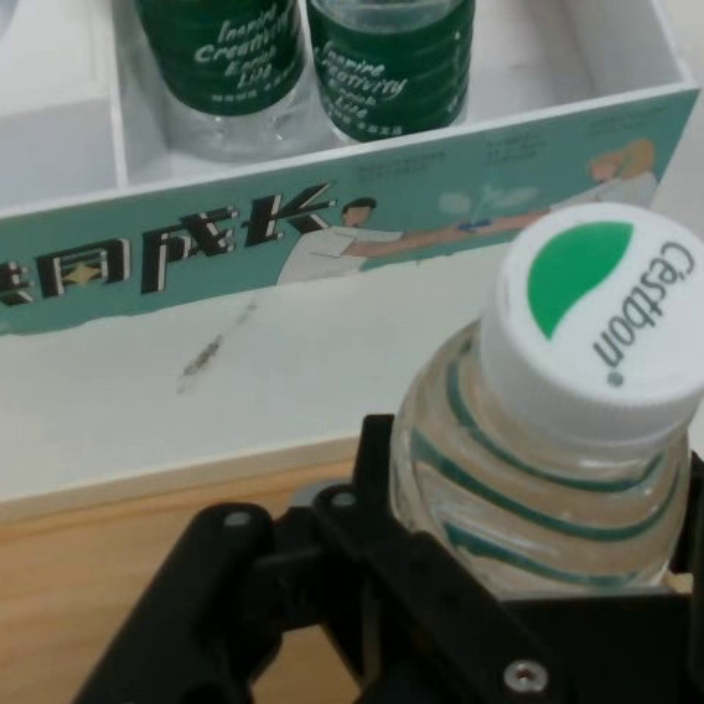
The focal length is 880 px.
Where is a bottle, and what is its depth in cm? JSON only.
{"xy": [390, 57], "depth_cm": 29.6}
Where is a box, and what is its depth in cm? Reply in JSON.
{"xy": [584, 88], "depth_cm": 39.0}
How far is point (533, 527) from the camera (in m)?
0.14
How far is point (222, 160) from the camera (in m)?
0.38
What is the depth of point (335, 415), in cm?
34.5
